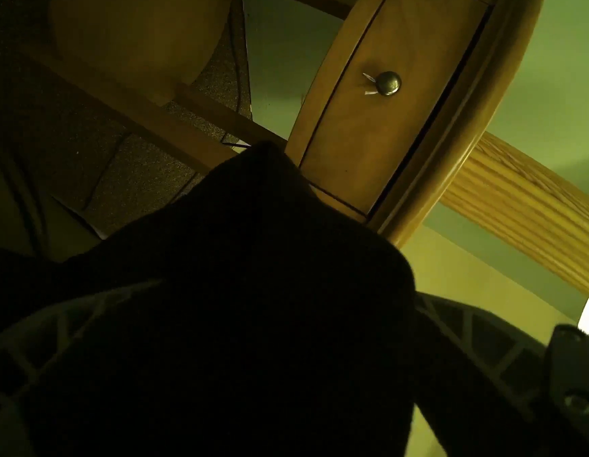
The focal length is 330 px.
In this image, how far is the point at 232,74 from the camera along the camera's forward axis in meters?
1.045

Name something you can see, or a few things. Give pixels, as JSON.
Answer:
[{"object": "fabric", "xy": [234, 311]}]

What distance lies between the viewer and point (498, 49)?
0.686 ft

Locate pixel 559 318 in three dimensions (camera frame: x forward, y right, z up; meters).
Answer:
(1.268, 1.095, -0.383)

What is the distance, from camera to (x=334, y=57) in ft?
0.837

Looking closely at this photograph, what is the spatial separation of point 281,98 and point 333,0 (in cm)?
64.8

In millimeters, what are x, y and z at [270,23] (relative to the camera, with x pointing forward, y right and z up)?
(889, -62, 596)

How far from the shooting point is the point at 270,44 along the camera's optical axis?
963mm

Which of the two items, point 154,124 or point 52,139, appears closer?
point 154,124

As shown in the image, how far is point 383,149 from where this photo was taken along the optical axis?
0.264 metres

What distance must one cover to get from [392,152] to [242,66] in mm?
980

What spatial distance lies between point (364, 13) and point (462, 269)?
126.9cm

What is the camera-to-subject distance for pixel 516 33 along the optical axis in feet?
0.667

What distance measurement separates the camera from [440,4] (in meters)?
0.234

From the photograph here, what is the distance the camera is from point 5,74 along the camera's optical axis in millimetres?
425

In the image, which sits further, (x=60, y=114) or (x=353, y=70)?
(x=60, y=114)

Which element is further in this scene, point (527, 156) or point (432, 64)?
point (527, 156)

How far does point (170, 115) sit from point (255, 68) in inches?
32.86
